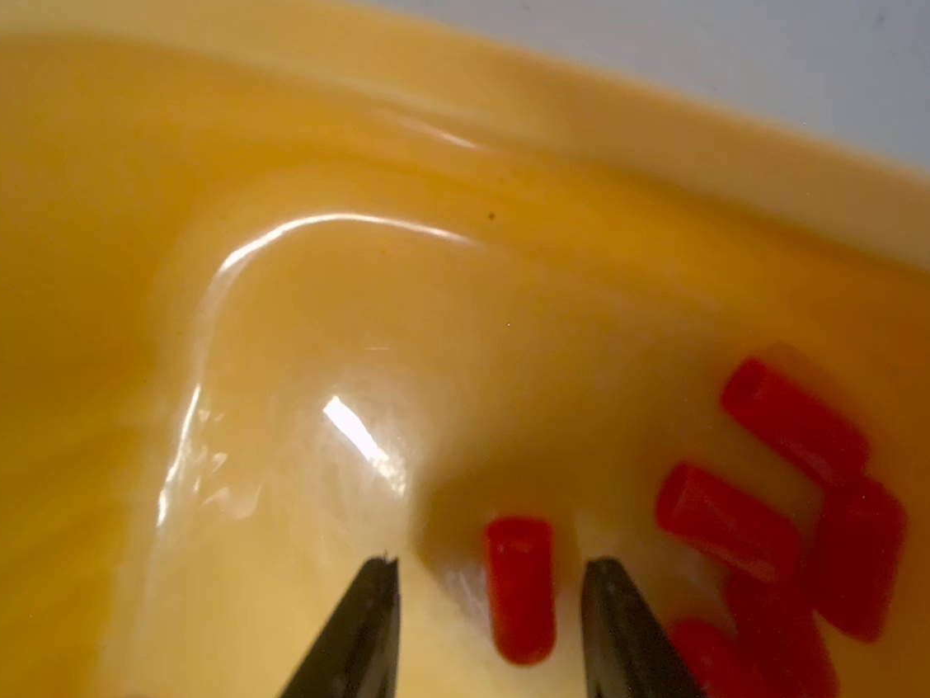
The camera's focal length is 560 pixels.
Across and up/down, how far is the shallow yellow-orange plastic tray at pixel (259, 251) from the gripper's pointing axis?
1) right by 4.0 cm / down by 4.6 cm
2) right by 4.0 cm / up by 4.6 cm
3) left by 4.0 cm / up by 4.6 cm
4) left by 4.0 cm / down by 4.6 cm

3)

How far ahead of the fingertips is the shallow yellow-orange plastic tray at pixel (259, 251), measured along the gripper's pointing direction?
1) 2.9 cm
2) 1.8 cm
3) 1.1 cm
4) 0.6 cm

1)

